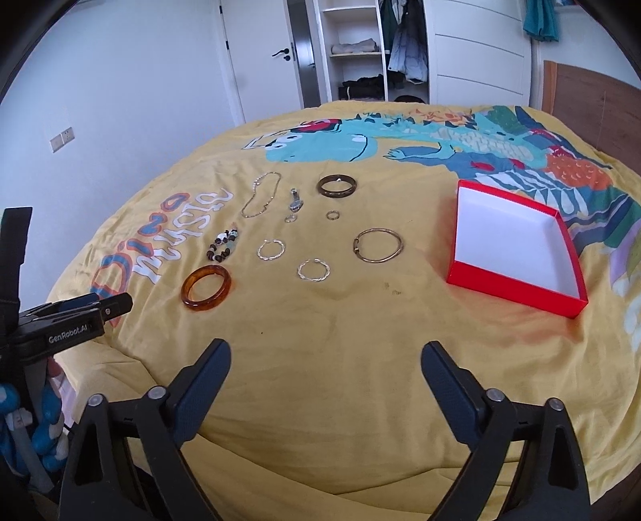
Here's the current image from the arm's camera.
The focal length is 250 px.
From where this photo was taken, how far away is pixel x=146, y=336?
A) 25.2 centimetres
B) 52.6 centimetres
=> A
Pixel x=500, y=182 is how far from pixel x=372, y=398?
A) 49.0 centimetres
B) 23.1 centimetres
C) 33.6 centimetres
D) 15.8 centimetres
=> A
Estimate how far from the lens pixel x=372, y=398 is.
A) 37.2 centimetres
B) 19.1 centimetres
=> B
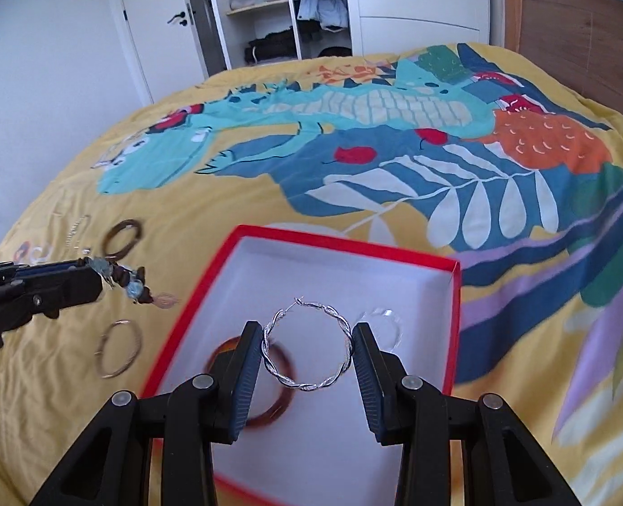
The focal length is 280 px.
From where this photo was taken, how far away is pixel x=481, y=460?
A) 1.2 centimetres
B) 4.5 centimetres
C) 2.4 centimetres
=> B
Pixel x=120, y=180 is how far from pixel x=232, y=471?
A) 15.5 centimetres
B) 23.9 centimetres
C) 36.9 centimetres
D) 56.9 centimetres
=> D
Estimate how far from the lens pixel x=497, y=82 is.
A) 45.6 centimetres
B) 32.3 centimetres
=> A
